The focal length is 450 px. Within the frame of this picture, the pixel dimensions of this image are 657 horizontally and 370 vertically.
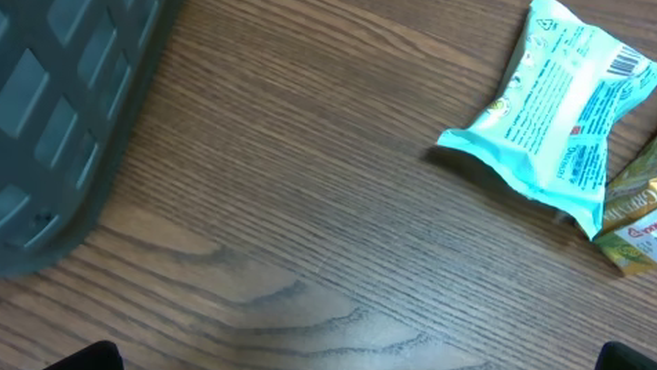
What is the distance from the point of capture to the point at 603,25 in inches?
11.00

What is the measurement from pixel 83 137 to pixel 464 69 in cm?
19.7

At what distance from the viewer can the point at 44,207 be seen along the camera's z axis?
15.5 cm

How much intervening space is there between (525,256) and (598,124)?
74mm

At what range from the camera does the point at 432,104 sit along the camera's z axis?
0.248 metres

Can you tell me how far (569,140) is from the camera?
21.3cm

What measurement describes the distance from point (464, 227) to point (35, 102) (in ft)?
0.596

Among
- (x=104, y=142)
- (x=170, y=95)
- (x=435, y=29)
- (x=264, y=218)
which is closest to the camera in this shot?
(x=104, y=142)

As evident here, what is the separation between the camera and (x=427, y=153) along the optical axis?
236 millimetres

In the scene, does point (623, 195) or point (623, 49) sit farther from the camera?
point (623, 49)

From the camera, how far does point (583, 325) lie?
0.205 meters

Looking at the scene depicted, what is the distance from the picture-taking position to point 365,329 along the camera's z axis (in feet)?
0.656

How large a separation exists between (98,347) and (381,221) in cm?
15.0

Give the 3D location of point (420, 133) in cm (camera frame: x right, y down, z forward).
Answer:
(5.0, -2.8, 24.1)

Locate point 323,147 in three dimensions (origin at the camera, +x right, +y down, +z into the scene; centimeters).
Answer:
(-0.2, -1.9, 23.5)

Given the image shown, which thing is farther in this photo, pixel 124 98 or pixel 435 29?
pixel 435 29

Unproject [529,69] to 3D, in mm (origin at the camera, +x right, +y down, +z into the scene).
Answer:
(104, -60, 230)

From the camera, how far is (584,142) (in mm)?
212

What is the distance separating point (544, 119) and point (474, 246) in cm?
7.1

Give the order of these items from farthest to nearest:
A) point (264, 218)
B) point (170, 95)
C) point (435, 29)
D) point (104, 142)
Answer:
point (435, 29)
point (170, 95)
point (264, 218)
point (104, 142)

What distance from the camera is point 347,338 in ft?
0.650

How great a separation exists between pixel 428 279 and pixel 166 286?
12.1cm

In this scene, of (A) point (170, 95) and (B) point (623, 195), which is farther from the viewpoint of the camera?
(A) point (170, 95)
